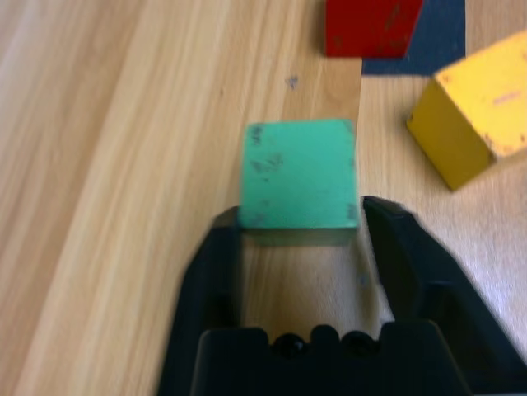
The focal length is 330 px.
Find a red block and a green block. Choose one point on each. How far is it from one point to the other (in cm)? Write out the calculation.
Red block: pixel (363, 28), depth ≈ 15.7 cm
Green block: pixel (299, 177), depth ≈ 11.9 cm
Gap in the image plane ≈ 8.3 cm
Depth gap = 15.7 - 11.9 = 3.8 cm
Straight-line distance = √(gap in the image plane² + depth gap²) = √(8.3² + 3.8²) = 9.1 cm
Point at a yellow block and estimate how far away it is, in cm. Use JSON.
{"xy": [476, 127], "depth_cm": 11.7}
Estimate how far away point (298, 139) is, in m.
0.123
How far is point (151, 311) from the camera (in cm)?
15.6
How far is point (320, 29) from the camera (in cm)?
18.4
